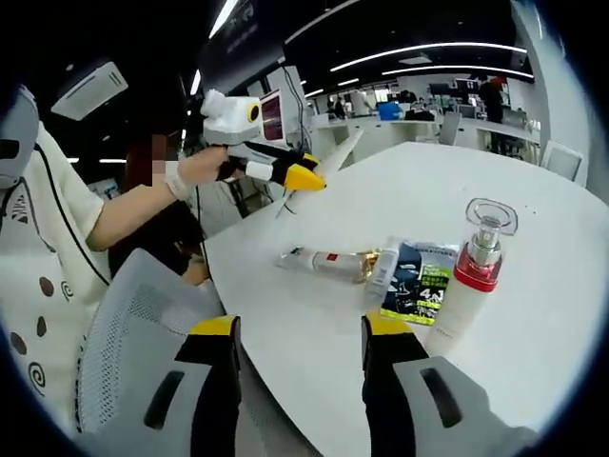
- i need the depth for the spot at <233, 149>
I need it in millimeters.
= 233
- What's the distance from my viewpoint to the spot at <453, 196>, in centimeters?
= 39.2
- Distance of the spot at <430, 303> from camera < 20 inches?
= Yes
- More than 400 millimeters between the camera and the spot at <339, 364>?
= No
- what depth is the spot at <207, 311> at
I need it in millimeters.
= 296
